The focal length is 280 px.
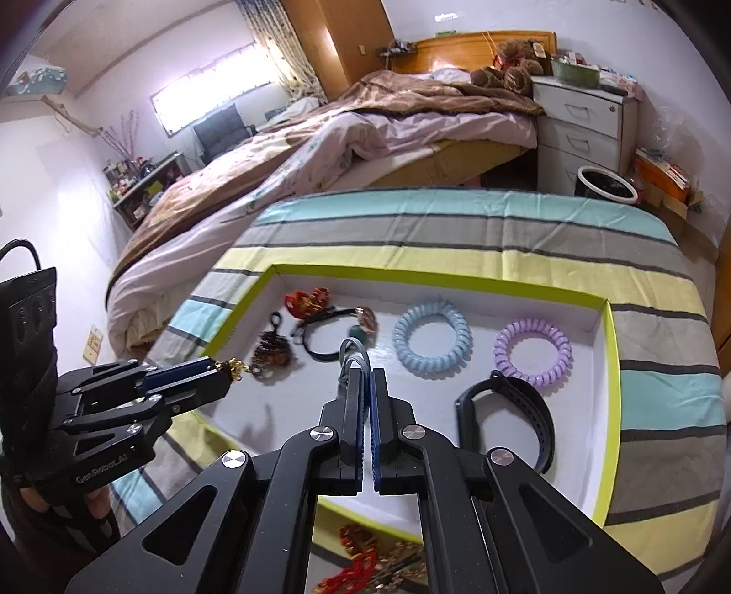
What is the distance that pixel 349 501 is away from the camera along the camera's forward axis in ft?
0.433

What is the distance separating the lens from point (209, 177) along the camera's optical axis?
3.791ft

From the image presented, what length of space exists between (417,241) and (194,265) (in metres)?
0.564

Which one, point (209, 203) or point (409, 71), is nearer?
point (209, 203)

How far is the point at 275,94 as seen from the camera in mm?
2095

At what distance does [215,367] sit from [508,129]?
42.84 inches

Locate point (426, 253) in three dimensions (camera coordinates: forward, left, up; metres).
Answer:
(0.249, -0.058, 0.048)

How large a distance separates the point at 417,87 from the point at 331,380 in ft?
4.711

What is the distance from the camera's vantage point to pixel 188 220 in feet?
2.211

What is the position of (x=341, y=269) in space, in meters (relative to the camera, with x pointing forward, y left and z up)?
(0.221, 0.018, 0.029)

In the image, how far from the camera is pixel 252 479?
62 millimetres

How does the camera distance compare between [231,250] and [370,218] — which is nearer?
[370,218]

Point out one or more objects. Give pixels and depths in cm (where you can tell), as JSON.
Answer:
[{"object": "purple spiral tie", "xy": [532, 352]}, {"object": "dark red beaded bracelet", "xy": [273, 354]}, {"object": "light blue spiral tie", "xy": [432, 341]}, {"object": "black wristband", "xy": [507, 416], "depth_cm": 13.8}, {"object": "bin", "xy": [607, 184]}]

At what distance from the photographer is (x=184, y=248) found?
1.895ft

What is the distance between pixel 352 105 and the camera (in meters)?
1.503

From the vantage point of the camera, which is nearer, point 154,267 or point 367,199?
point 367,199

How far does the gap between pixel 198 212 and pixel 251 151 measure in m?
0.795

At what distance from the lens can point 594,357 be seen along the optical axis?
13.5cm
